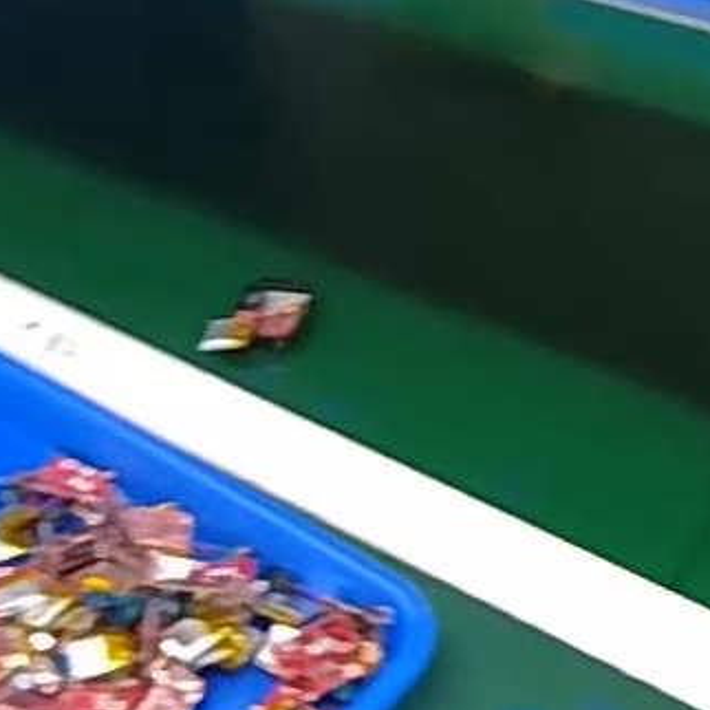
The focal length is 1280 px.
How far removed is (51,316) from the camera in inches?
25.53

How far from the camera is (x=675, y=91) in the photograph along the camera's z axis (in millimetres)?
1170

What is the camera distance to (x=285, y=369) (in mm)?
616

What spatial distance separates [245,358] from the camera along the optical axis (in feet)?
2.01

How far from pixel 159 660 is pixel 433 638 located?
0.330 ft

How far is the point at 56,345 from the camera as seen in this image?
640mm

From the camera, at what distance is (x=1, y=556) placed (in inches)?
21.42

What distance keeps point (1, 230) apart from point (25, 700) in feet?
1.51

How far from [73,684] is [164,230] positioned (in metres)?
0.55

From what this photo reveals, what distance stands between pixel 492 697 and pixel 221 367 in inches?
9.01

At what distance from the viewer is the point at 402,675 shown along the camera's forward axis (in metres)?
0.45

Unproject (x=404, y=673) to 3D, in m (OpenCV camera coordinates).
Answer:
(0.018, 0.114, 0.450)

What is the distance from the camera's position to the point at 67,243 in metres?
0.88

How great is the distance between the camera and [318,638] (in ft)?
1.51

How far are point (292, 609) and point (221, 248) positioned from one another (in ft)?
1.78

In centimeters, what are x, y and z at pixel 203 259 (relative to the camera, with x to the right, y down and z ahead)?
(-11.1, -7.0, 97.4)

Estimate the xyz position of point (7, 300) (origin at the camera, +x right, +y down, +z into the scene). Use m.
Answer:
(-0.170, -0.025, 0.654)
